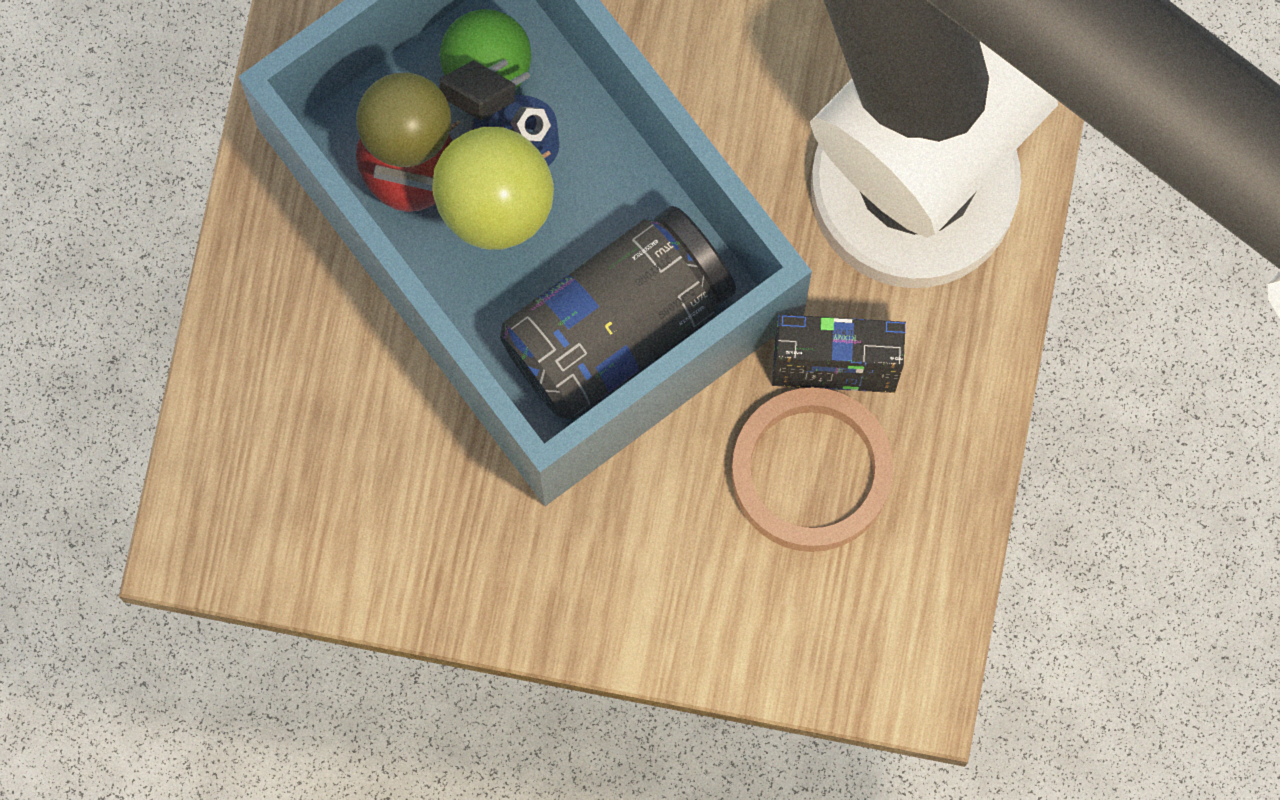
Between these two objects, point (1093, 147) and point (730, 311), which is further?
point (1093, 147)

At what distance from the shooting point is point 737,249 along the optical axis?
7.968 ft

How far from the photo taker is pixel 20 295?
3.305 meters

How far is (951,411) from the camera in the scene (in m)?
2.436

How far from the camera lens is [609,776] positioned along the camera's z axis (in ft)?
10.587

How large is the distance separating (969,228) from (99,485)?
3.560ft

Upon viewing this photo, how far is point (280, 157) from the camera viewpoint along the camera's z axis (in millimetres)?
2464

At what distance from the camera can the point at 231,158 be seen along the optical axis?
2.468 metres

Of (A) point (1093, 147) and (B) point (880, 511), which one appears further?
(A) point (1093, 147)

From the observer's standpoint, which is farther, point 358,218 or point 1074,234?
point 1074,234

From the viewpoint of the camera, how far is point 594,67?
2.455 meters

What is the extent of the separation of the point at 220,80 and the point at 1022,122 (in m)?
1.225

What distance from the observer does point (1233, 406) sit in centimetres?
328.6

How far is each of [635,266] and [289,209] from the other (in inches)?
9.22

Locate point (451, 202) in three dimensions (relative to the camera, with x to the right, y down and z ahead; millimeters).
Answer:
(-111, -117, 2333)

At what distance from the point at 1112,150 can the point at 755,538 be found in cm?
100.8

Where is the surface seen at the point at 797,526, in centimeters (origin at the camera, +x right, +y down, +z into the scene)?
(9.6, 7.7, 239.8)
